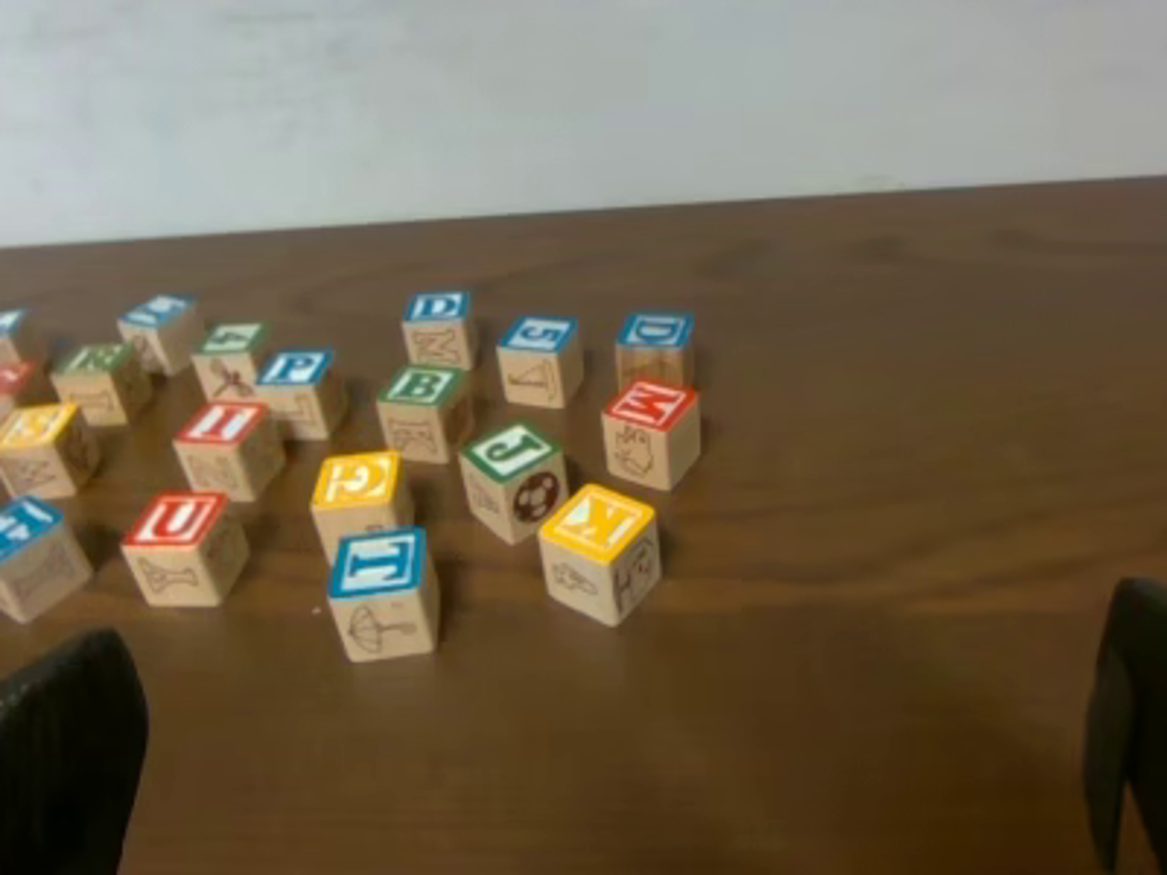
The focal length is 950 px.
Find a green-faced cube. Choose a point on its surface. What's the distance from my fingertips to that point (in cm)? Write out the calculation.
Where the fingertips would meet: pixel (589, 693), depth ~ 9.5 cm
Green-faced cube: pixel (514, 465), depth ~ 35.2 cm
Ahead = object depth - fingertip depth = 35.2 - 9.5 = 25.7 cm
Right of the fingertips ~ -2.8 cm
Down from the fingertips ~ 1.0 cm
Straight-line distance = sqrt(ahead**2 + right**2 + down**2) = sqrt(25.7**2 + (-2.8)**2 + 1.0**2) = 25.9 cm
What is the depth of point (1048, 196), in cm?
57.6
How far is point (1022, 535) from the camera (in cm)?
33.7
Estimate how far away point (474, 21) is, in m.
0.572
